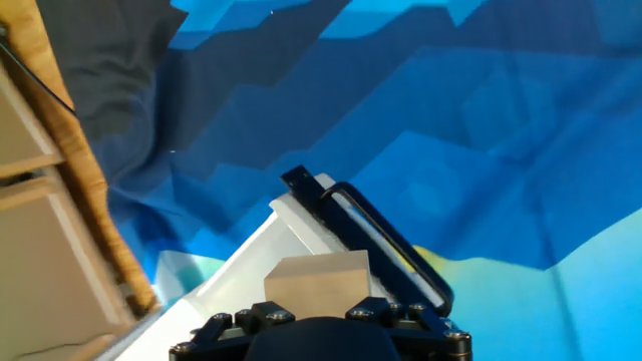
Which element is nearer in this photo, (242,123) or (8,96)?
(242,123)

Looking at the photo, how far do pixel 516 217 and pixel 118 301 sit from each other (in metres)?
1.953

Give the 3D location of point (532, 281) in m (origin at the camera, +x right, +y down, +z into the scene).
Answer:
(0.213, 0.097, 0.468)

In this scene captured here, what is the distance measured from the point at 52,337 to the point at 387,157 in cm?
179.5

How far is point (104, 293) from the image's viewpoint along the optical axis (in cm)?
196.3

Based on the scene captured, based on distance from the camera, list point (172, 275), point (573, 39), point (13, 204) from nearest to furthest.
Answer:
point (573, 39), point (172, 275), point (13, 204)

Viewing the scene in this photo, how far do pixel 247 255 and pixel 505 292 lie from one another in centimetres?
28.2

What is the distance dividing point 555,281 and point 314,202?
0.273 m

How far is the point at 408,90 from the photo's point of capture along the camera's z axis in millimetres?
468

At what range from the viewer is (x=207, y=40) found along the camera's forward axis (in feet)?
1.805

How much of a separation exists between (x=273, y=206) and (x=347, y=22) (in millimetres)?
233

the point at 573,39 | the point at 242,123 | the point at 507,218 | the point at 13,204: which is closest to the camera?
the point at 573,39

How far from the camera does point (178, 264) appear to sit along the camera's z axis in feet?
2.218

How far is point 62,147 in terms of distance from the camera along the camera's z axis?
2017mm

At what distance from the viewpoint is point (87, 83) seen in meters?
0.643

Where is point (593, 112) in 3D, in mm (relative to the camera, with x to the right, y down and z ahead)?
(238, -66, 404)

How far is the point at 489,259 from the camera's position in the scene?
0.481m

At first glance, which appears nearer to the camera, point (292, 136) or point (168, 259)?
point (292, 136)

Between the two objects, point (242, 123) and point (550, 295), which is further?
point (242, 123)

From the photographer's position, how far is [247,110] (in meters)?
0.557

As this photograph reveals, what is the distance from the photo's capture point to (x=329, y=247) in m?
0.338

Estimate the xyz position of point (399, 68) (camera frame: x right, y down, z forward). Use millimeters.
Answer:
(77, -121, 466)

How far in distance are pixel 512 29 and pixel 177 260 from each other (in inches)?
21.03
